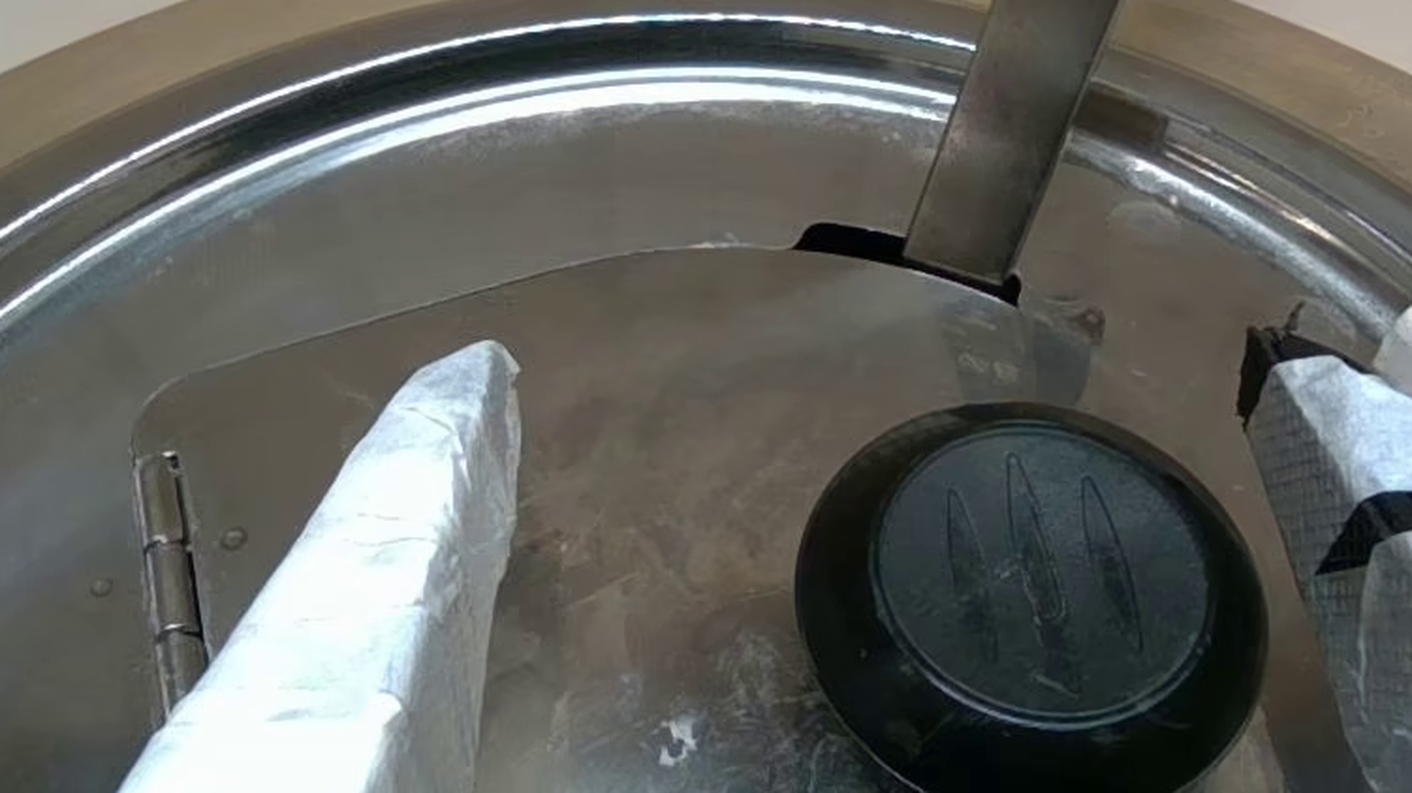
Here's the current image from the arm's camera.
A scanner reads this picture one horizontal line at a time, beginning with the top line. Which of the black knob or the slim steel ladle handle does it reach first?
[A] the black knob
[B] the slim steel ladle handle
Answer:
[B] the slim steel ladle handle
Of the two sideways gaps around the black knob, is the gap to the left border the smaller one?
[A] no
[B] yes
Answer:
[A] no
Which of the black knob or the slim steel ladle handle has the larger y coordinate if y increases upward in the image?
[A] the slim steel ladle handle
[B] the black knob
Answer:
[A] the slim steel ladle handle
